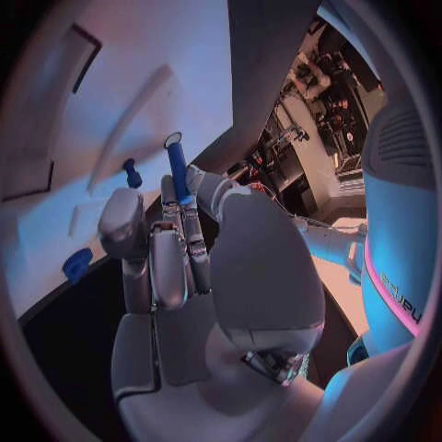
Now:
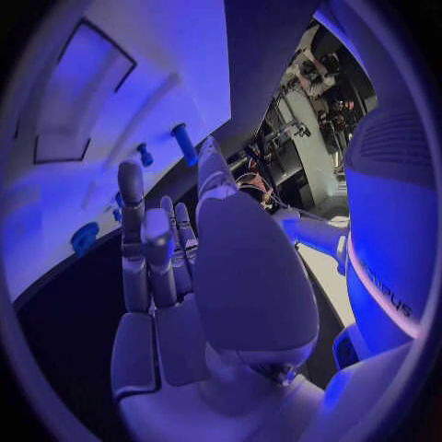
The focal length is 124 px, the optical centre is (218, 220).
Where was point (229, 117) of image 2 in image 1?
[231, 125]
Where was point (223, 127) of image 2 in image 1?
[223, 136]
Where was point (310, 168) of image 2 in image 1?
[311, 171]
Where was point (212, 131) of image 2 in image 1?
[212, 141]
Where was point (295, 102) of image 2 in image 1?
[292, 107]
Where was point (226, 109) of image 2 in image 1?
[228, 116]
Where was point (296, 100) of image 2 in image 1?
[293, 105]
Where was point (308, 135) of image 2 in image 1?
[307, 139]
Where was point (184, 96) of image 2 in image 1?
[178, 97]
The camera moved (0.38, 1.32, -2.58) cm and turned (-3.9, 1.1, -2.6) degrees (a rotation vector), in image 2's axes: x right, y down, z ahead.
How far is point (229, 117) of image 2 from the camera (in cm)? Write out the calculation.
Same point in image 1: (231, 125)
Lens distortion: too large to triangulate
Depth ≈ 22.0 cm
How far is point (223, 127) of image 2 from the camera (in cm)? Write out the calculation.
Same point in image 1: (223, 136)
Lens distortion: too large to triangulate
Depth ≈ 24.7 cm
